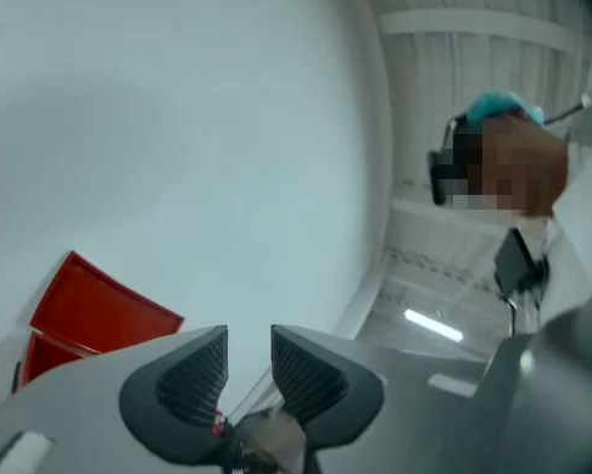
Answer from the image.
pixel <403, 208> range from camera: 1.8m
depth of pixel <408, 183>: 1.8m
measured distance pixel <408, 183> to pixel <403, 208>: 0.3m
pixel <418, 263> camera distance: 2.5m
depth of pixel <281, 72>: 0.5m
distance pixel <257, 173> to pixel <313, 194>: 0.3m
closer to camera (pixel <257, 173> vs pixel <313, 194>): Pixel <257, 173>
